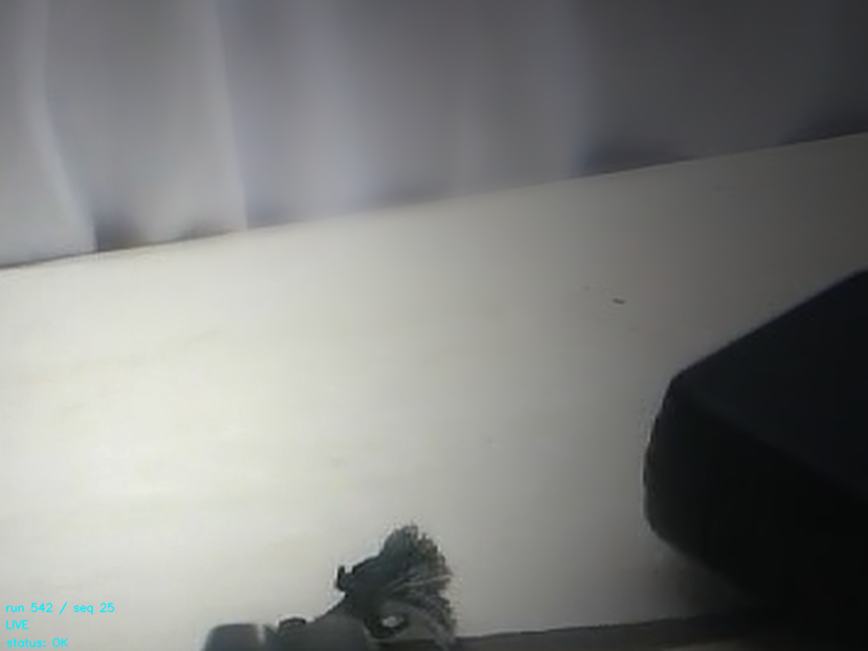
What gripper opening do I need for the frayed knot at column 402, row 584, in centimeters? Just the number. 3.7
